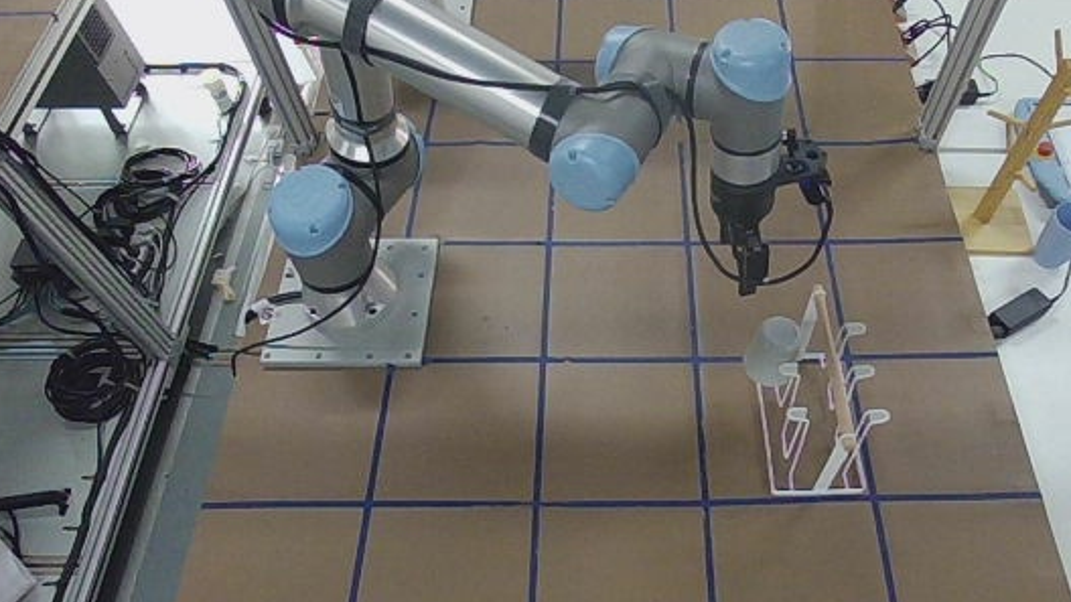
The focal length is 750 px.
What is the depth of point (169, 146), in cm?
233.7
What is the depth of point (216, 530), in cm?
104.2
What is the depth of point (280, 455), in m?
1.10
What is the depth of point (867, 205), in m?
1.34
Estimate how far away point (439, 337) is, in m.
1.20
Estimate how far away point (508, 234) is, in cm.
130.3
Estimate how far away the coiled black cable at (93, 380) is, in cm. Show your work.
True size ≈ 21.3 cm
Edges: (77, 419), (109, 340)
Size in pixels = √((109 − 77)² + (419 − 340)²) = 85 px
Distance from the camera = focal length × true size / size in pixels = 750 × 21.3 / 85 = 187.9 cm
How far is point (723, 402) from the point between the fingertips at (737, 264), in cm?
24.7
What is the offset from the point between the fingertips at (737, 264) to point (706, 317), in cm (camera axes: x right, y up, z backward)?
-1.0, -4.3, -24.4
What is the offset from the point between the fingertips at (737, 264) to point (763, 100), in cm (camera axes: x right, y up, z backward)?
-1.7, 11.2, 25.8
